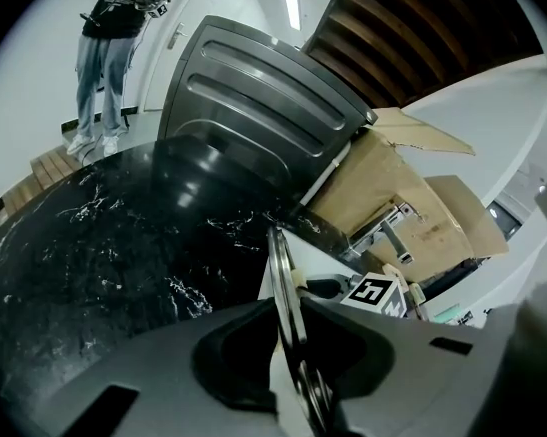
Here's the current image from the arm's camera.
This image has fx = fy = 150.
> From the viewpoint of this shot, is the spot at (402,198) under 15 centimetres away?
nope
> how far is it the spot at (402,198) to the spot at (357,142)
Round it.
~24 centimetres
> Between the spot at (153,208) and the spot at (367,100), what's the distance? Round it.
~230 centimetres
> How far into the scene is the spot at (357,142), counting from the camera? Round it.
~40 centimetres
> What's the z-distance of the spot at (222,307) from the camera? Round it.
~12 centimetres
